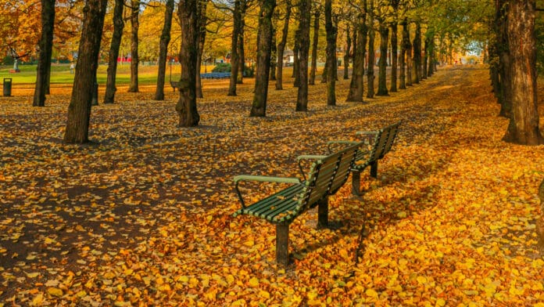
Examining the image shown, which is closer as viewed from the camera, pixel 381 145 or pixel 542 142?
pixel 381 145

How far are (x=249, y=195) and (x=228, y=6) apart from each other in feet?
89.4

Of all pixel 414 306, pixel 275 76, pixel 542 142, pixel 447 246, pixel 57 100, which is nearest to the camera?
pixel 414 306

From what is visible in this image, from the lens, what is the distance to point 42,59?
2219 cm

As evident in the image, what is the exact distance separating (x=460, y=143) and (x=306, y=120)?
715 centimetres

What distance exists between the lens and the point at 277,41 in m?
45.8

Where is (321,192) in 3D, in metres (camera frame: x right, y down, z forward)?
(0.60, 0.47, 6.00)

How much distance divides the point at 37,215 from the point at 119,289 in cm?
287

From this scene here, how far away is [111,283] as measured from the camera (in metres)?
5.02

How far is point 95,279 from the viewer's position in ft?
16.7

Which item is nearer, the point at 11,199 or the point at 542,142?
the point at 11,199

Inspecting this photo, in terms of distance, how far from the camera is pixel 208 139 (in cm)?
1456

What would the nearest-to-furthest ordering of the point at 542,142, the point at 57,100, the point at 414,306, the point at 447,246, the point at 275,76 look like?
the point at 414,306
the point at 447,246
the point at 542,142
the point at 57,100
the point at 275,76

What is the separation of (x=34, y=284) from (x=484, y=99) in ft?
94.5

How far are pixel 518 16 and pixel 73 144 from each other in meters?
11.7

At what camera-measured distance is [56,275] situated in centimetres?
511

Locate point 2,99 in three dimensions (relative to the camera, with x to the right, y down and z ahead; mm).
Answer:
(-14594, -2902, 26812)

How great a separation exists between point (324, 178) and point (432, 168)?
5.59 metres

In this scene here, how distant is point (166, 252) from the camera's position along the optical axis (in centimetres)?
591

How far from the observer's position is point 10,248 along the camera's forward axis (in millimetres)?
5746

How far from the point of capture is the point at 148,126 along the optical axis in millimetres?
17094

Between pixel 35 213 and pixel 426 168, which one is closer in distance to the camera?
pixel 35 213

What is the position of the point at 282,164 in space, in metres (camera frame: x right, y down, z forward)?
(0.24, 0.25, 11.09)
